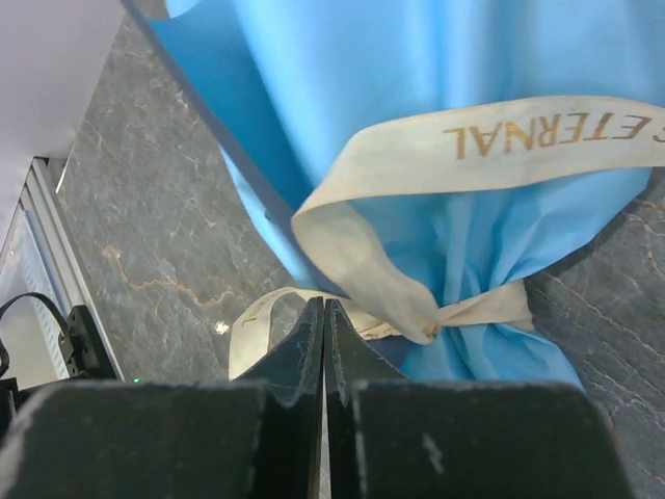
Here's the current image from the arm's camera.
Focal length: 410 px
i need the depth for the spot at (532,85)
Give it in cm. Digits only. 13.2
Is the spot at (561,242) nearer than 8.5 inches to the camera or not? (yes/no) Yes
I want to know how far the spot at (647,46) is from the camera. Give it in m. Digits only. 0.124
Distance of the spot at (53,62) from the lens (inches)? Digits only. 17.0
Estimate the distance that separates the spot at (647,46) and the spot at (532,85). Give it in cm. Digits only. 3.4
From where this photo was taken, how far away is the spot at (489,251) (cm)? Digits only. 15.0
